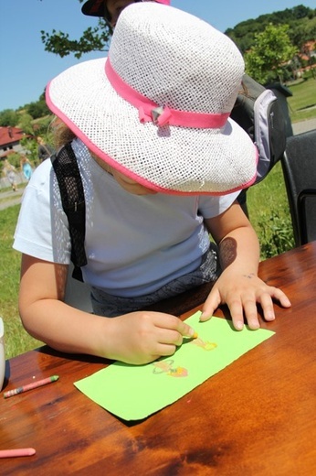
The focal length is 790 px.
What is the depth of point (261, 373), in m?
0.889
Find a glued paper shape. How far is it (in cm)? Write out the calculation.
Position in the image: (171, 369)
Opposite edges: (96, 402), (271, 330)
Span in the image = √((271 − 96)² + (402 − 330)²) = 189 px
True span ≈ 22.6 cm
Distance = focal length × true span / span in the image = 790 × 22.6 / 189 = 94.5 cm
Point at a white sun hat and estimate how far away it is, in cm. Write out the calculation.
Position in the image: (162, 104)
Opposite edges: (101, 59), (253, 181)
Span in the image = √((253 − 101)² + (181 − 59)²) = 195 px
True span ≈ 23.6 cm
Distance = focal length × true span / span in the image = 790 × 23.6 / 195 = 95.6 cm
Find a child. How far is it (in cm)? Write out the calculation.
Position in the image: (145, 191)
Opposite edges: (115, 359), (178, 10)
Span in the image = √((178 − 115)² + (359 − 10)²) = 355 px
True span ≈ 45.9 cm
Distance = focal length × true span / span in the image = 790 × 45.9 / 355 = 102.1 cm
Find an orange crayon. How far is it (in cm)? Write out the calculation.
Position in the image: (30, 386)
Opposite edges: (4, 395), (58, 377)
Span in the image = √((58 − 4)² + (395 − 377)²) = 57 px
True span ≈ 7.2 cm
Distance = focal length × true span / span in the image = 790 × 7.2 / 57 = 99.8 cm
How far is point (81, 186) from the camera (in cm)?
115.5
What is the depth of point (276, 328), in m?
0.992
